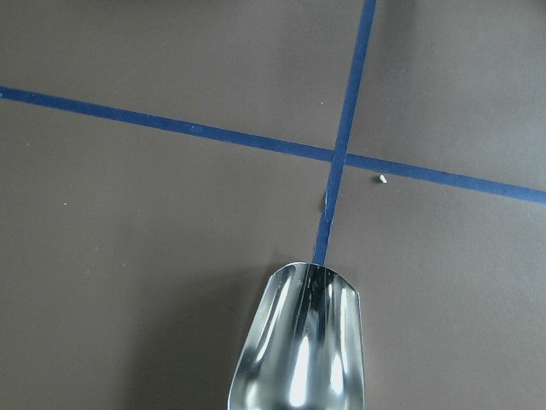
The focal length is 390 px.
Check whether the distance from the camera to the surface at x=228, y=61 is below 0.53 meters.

yes

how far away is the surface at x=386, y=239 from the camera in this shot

0.321 meters

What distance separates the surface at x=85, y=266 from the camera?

0.323 meters

